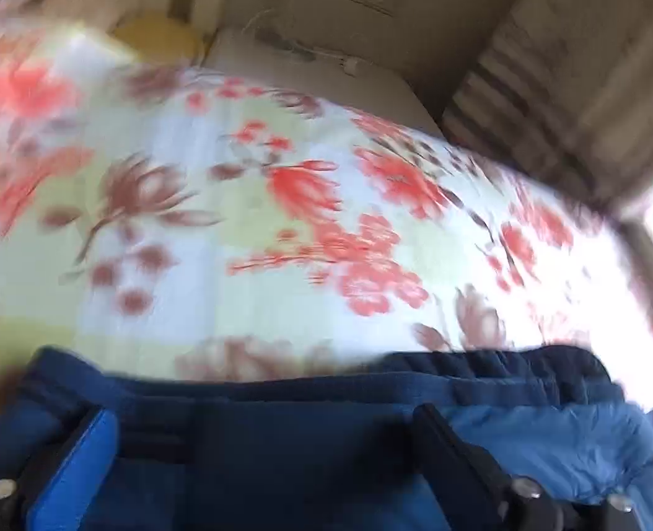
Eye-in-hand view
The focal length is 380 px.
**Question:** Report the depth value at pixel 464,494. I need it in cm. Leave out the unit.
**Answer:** 7.9

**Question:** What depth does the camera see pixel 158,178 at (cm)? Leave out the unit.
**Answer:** 18.0

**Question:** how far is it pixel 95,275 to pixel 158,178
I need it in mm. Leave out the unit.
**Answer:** 68

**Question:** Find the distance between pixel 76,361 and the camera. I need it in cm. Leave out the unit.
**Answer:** 9.5

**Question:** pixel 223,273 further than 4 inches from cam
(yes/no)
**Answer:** yes

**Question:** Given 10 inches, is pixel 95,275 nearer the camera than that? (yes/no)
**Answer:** yes

